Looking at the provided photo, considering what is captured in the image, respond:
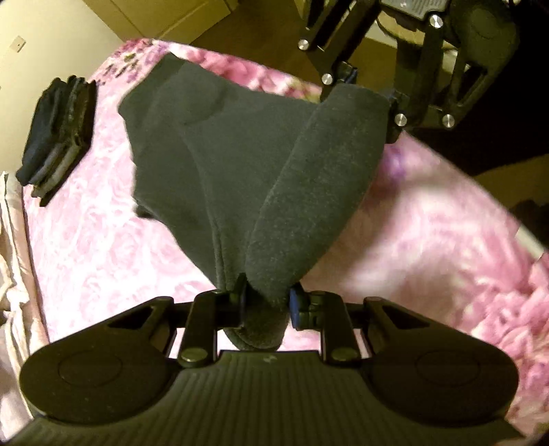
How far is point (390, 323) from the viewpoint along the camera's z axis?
0.242 ft

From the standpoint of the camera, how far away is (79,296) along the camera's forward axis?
39.4cm

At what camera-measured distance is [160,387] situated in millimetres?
49

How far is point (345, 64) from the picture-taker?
127 mm

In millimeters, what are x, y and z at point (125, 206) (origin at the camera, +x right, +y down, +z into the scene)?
(-245, -34, 381)

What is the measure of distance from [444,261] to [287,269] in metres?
0.178

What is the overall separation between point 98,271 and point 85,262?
0.059 meters

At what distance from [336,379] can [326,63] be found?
158 mm

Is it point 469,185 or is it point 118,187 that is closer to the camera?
point 469,185

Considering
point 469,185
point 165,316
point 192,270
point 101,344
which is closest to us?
point 101,344

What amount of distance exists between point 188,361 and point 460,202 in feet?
0.899

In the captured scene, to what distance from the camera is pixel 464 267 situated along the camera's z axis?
0.655 ft

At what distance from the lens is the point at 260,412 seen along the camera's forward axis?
4.5cm

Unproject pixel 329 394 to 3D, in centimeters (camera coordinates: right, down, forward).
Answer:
(1.3, 3.9, 5.0)

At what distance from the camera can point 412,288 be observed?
0.212 metres

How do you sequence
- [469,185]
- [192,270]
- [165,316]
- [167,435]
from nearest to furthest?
[167,435], [165,316], [469,185], [192,270]

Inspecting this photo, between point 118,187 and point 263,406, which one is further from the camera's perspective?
point 118,187

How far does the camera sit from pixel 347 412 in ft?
0.142

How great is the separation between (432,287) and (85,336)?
0.847ft

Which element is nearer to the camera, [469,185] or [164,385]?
[164,385]

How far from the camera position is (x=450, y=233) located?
212 millimetres

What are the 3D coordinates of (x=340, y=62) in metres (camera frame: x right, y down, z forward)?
(0.041, -0.097, 0.127)

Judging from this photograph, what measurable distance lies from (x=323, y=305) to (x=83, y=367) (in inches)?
3.36
